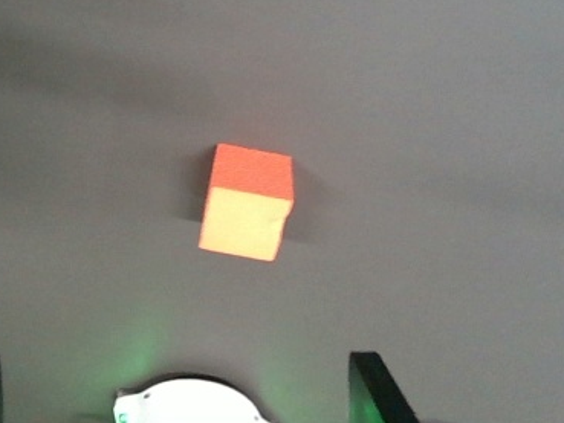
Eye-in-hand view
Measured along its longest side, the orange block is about 9 cm.
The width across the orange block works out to 6 cm.
